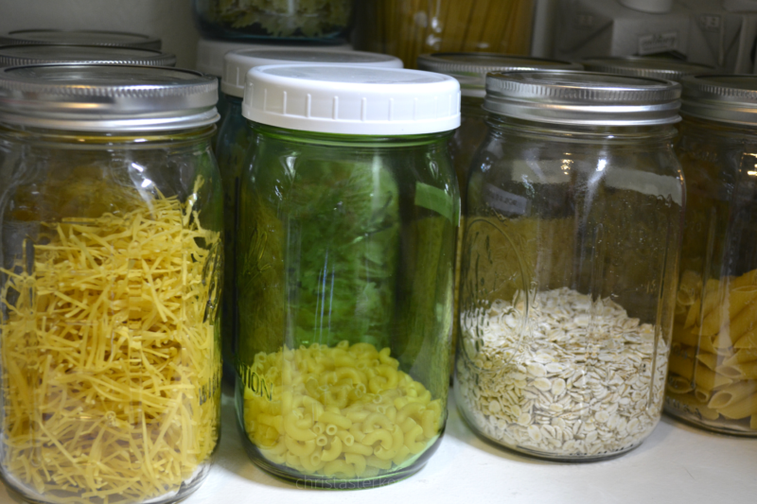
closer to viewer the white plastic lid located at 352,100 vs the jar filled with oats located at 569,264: white plastic lid
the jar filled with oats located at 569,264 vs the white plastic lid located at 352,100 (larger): jar filled with oats
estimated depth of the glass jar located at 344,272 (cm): 49.4
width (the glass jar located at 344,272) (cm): 9.3
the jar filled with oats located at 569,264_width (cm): 9.9
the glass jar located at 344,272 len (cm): 18.3
